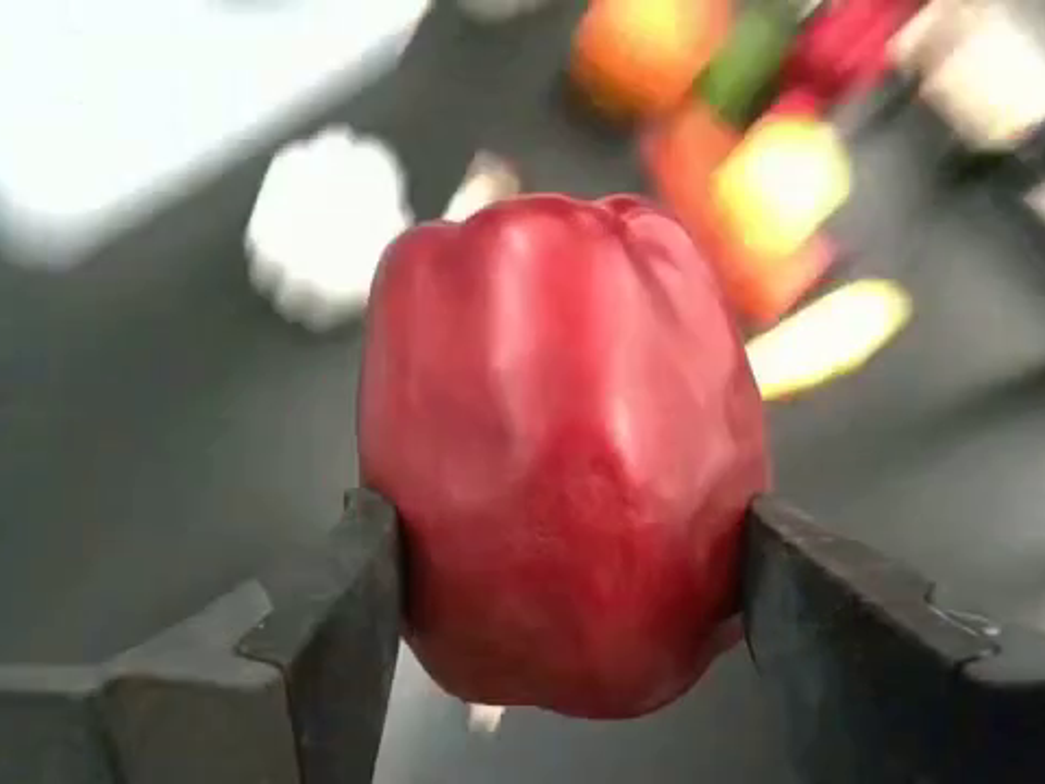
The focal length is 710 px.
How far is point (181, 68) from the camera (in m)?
0.345
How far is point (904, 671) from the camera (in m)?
0.064
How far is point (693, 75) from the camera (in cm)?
42.4
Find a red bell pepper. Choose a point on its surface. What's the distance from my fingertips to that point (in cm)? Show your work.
Where the fingertips would meet: at (572, 522), depth ≈ 11.0 cm
Red bell pepper: at (562, 445), depth ≈ 8.9 cm
Forward = object depth − fingertip depth = 8.9 − 11.0 = -2.1 cm
Right of the fingertips ≈ -0.3 cm
Down from the fingertips ≈ -1.3 cm
Straight-line distance = √(forward² + right² + down²) = √((-2.1)² + (-0.3)² + (-1.3)²) = 2.5 cm
